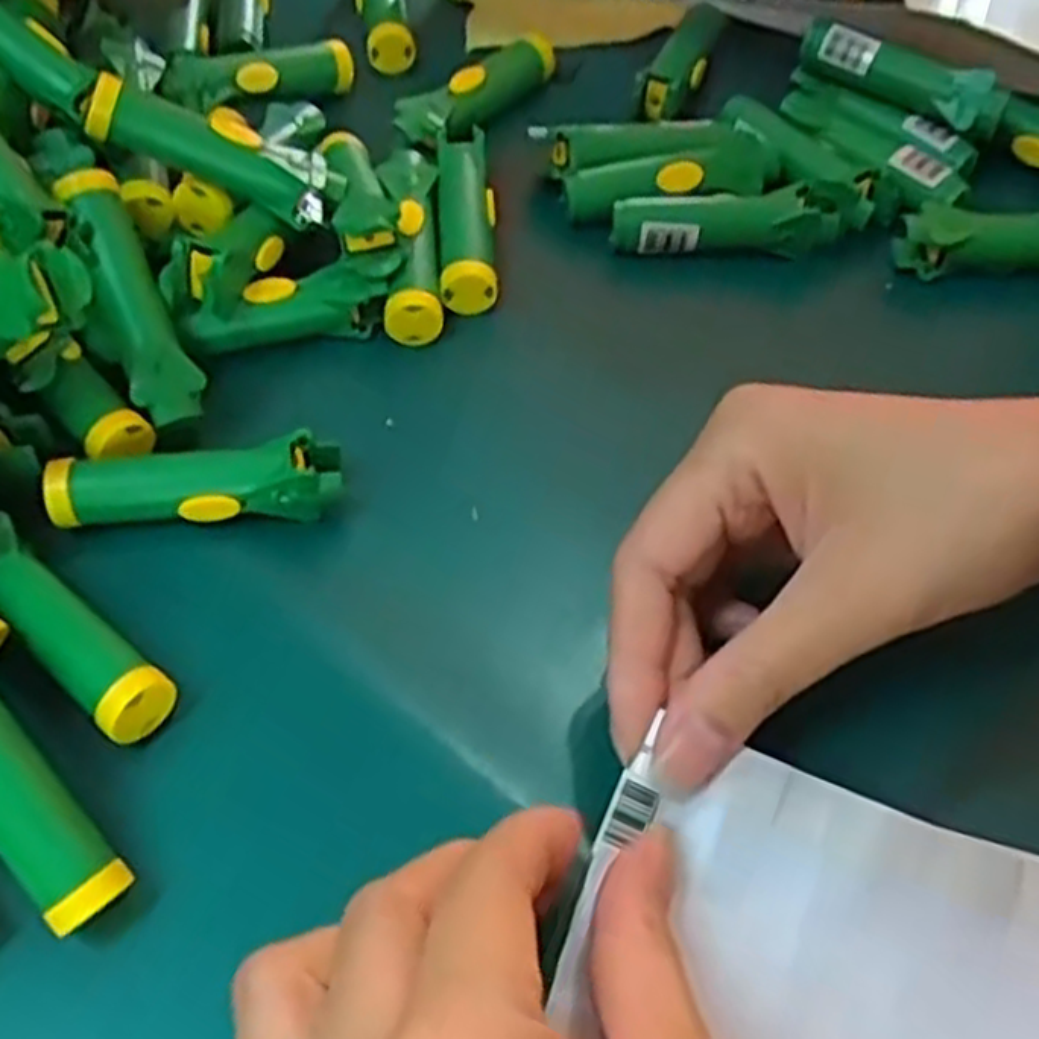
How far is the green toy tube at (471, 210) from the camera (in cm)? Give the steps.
Opposite edges: (476, 127), (481, 313)
Real size ≈ 6.7 cm
Apparent size = √((481 − 476)² + (313 − 127)²) = 186 px
Focal length ≈ 1060 px
Depth = focal length × real size / apparent size = 1060 × 6.7 / 186 = 38.2 cm
